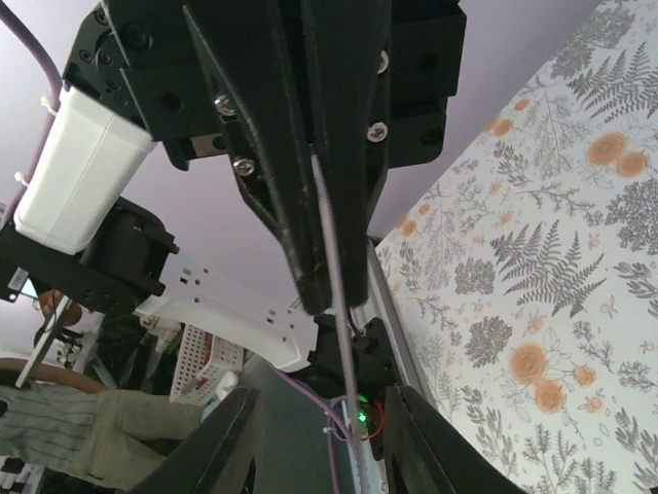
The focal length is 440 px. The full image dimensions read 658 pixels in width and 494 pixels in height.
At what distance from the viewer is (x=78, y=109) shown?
24.4 cm

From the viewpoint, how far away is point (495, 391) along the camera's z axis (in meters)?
0.47

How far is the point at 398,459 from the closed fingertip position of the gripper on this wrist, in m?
0.04

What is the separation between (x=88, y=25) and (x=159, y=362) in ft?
9.51

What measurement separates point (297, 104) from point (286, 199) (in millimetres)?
21

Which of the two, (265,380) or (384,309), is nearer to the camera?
(384,309)

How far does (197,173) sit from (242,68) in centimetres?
66.3

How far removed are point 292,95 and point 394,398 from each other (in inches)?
2.50

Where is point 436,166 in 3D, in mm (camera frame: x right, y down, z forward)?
(184, -138, 761)

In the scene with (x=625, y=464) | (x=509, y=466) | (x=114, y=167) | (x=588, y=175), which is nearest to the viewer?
(x=114, y=167)

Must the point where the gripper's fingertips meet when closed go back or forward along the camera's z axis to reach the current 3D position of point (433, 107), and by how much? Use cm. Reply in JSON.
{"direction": "forward", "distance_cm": 5.4}

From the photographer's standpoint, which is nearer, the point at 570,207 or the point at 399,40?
the point at 399,40

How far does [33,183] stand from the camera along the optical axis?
29.9 cm

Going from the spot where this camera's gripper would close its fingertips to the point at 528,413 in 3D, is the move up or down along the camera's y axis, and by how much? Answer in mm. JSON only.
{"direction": "down", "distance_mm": 126}

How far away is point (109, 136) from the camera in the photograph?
0.26 meters

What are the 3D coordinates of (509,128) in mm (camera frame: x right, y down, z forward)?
(258, -170, 634)

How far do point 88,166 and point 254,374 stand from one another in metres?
0.70

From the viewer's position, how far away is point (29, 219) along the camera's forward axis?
1.052ft

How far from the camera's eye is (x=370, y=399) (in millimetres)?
579

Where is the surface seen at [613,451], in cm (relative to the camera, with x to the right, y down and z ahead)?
(23.1, 16.6, 35.8)

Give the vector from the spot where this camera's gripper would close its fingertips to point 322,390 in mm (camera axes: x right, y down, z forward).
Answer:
(-8, 144, 453)

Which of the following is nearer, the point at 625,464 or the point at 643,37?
the point at 625,464

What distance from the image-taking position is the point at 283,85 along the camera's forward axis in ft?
0.30

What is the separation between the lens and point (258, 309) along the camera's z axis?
47.6cm

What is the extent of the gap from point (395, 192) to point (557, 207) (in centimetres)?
32.1

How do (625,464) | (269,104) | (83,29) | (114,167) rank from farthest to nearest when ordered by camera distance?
1. (625,464)
2. (114,167)
3. (83,29)
4. (269,104)

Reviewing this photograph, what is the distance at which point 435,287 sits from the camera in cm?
61.3
